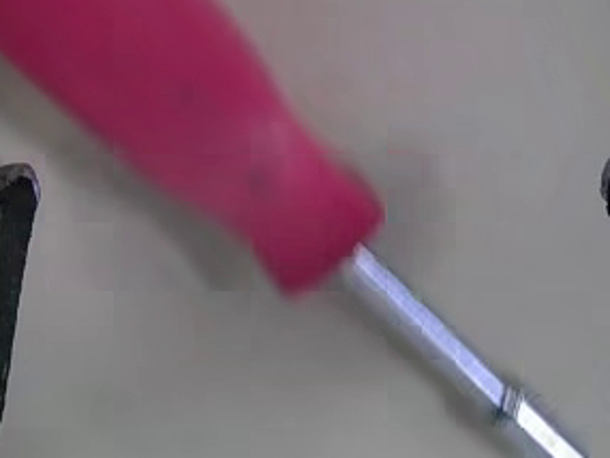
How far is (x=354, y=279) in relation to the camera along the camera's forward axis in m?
0.127

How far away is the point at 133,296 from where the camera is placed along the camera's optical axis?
0.381 feet

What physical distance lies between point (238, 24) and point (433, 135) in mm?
34

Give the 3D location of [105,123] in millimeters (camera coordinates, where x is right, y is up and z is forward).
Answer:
(-24, 13, 98)

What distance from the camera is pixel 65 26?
0.090m

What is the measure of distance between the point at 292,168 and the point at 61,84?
0.105 ft

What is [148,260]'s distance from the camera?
0.374ft

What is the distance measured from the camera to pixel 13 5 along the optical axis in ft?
0.285

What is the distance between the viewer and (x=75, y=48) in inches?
3.60

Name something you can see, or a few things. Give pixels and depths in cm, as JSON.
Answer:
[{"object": "pink screwdriver", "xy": [99, 13], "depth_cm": 9.0}]

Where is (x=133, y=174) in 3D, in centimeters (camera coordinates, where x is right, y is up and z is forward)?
(-2.3, 0.7, 10.6)

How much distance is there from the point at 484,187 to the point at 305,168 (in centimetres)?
3.0

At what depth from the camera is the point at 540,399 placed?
0.492 feet

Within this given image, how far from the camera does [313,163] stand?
0.368 feet
